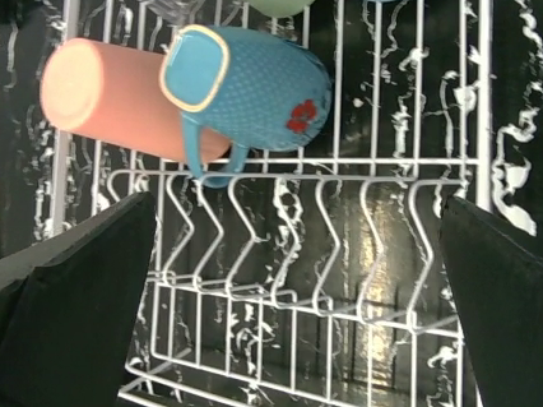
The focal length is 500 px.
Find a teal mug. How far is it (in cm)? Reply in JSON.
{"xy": [247, 84], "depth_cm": 29.8}
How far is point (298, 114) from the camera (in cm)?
33.7
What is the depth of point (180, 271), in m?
0.453
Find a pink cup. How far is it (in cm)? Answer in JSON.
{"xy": [100, 93], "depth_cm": 30.2}
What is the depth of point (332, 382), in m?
0.375
